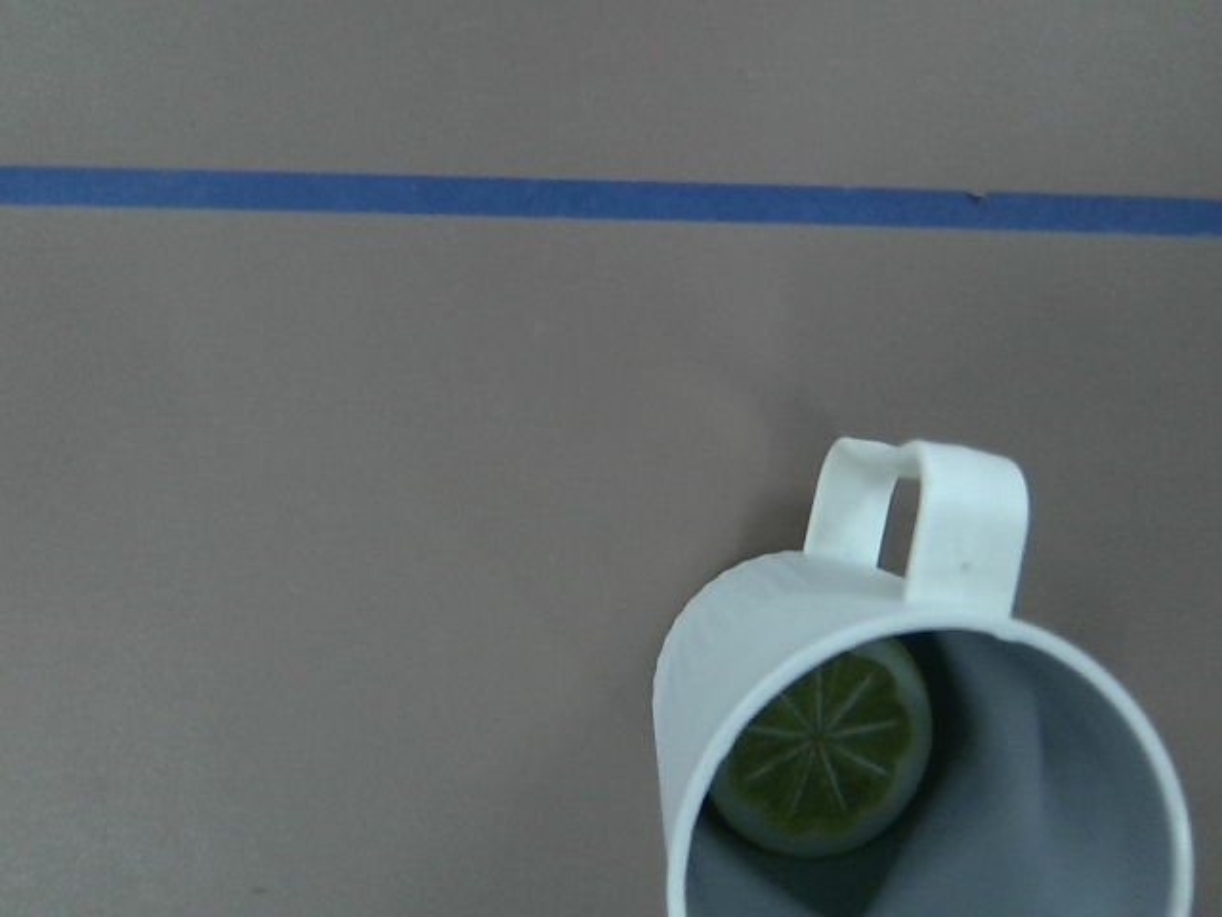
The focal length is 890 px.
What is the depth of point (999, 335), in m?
0.230
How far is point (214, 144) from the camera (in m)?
0.227
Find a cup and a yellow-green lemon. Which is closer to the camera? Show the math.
Cup: at (957, 528), depth ≈ 14.6 cm
Yellow-green lemon: at (825, 744), depth ≈ 21.7 cm
Compare the depths: 14.6 < 21.7
Closer to the camera: cup
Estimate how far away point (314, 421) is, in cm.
23.0
